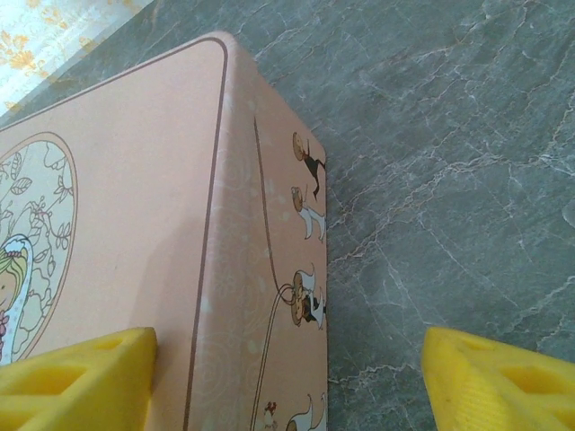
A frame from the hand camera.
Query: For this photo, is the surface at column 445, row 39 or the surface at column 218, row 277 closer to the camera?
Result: the surface at column 218, row 277
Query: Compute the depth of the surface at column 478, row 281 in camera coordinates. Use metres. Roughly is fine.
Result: 0.14 meters
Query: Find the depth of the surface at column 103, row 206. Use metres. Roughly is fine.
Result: 0.12 meters
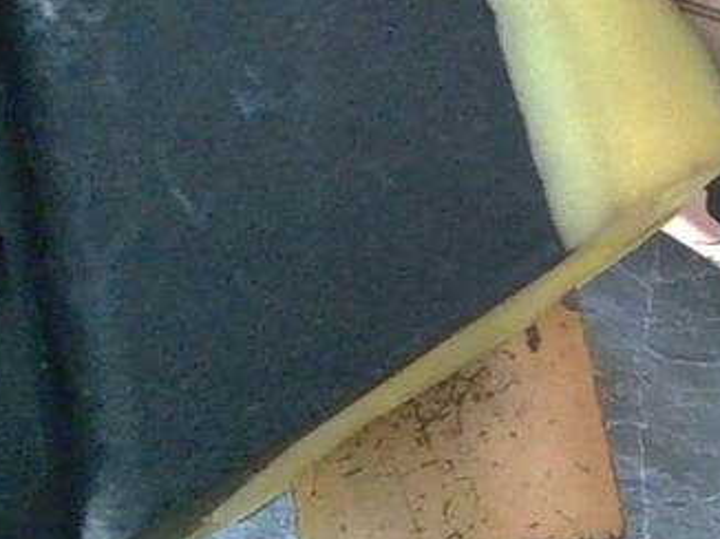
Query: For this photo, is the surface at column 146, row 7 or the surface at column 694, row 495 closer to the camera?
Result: the surface at column 146, row 7
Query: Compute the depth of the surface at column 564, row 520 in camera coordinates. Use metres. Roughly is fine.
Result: 0.07 meters
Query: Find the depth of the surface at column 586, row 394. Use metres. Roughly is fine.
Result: 0.08 meters
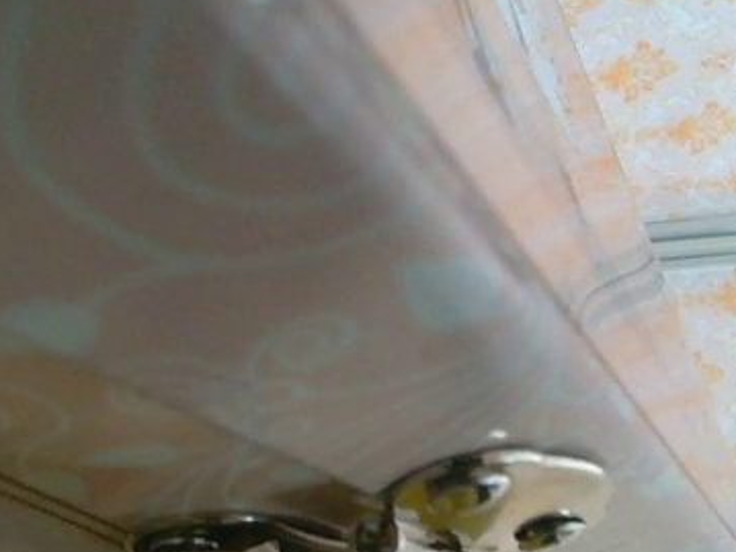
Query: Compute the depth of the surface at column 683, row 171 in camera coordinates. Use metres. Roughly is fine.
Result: 0.72 meters
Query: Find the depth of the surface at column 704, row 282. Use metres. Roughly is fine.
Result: 0.77 meters
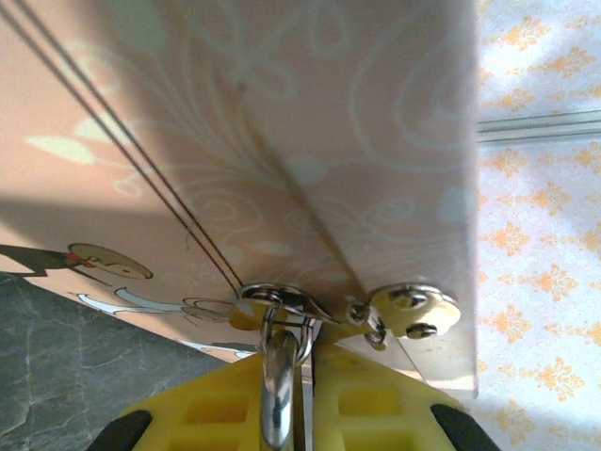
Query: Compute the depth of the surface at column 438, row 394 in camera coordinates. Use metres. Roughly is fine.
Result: 0.07 meters
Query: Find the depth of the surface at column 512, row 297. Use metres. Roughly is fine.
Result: 0.60 meters
